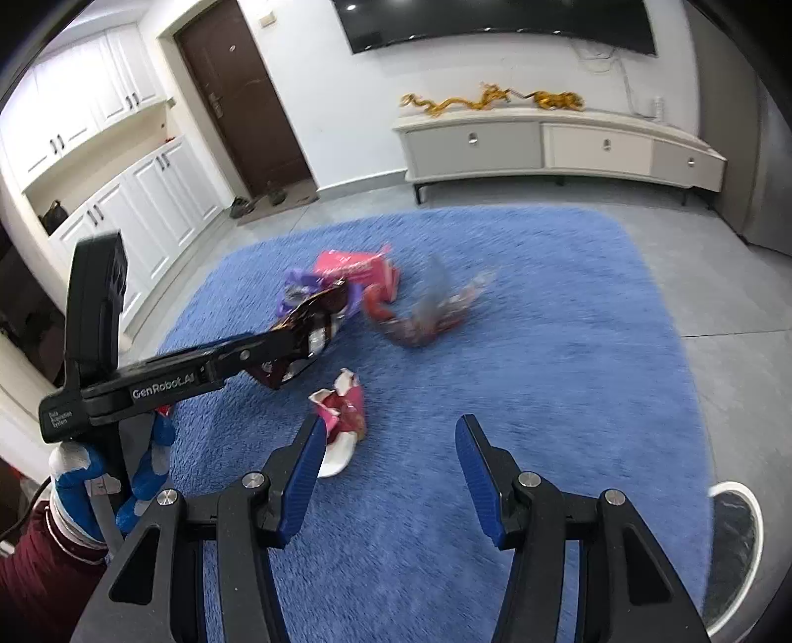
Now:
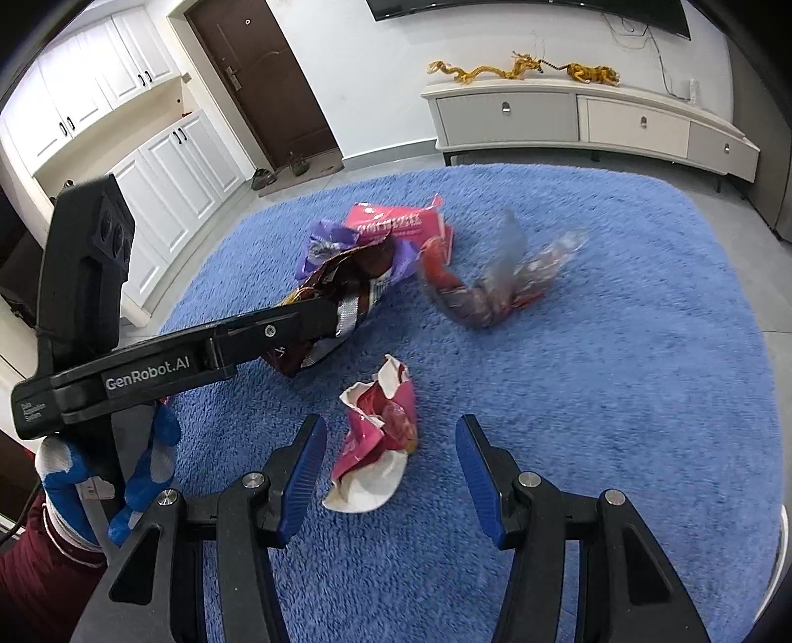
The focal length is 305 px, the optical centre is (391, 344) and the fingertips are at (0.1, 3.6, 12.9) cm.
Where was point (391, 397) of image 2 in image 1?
[344, 398]
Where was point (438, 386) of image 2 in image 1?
[381, 391]
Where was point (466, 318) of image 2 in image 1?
[398, 341]
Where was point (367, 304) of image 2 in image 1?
[330, 332]
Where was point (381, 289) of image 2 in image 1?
[340, 321]
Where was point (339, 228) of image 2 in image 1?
[307, 275]
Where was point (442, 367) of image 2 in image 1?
[385, 377]
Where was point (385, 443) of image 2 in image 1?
[339, 428]
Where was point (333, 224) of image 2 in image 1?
[302, 273]
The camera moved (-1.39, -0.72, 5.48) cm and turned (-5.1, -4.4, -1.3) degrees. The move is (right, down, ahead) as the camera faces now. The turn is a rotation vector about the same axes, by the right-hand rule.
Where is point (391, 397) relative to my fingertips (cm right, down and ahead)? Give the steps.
In image 1: (344, 398)
Lens distortion: small
With the camera's turn undone = (344, 398) rotated by (5.1, 4.4, 1.3) degrees = (367, 369)
Shift in y = 369 - 397 = -28 px
Pixels from centre = 369 - 344 = 25 px
Depth = (focal length * move down - pixels from centre * move ahead) / shift = (305 * (-0.72) - 25 * 5.48) / (-28) = (-219.6 - 137) / (-28) = -356.6 / (-28) = 12.7 cm
Right of the camera = (x - centre x) * depth / focal length = (391 - 391) * 12.7 / 305 = 0.0 cm
Down from the camera = (y - centre y) * depth / focal length = (397 - 344) * 12.7 / 305 = 2.2 cm
Offset = (right, down, depth) - fingertips = (0.0, 2.2, 12.7) - (0.1, 3.6, 12.9) = (-0.1, -1.4, -0.2) cm
Is that point where the fingertips would close? maybe
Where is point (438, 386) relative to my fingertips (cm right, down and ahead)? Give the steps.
In image 1: (381, 391)
Lens distortion: small
With the camera's turn undone = (381, 391) rotated by (5.1, 4.4, 1.3) degrees = (404, 364)
Shift in x = 404 - 438 = -34 px
Pixels from centre = 404 - 391 = 13 px
Depth = (focal length * move right - pixels from centre * move ahead) / shift = (305 * (-1.39) - 13 * 5.48) / (-34) = (-423.95 - 71.24) / (-34) = -495.19 / (-34) = 14.6 cm
Right of the camera = (x - centre x) * depth / focal length = (438 - 391) * 14.6 / 305 = 2.2 cm
Down from the camera = (y - centre y) * depth / focal length = (386 - 344) * 14.6 / 305 = 2.0 cm
Offset = (right, down, depth) - fingertips = (2.2, 2.0, 14.6) - (0.1, 3.6, 12.9) = (2.1, -1.6, 1.7) cm
Is that point where the fingertips would close? no
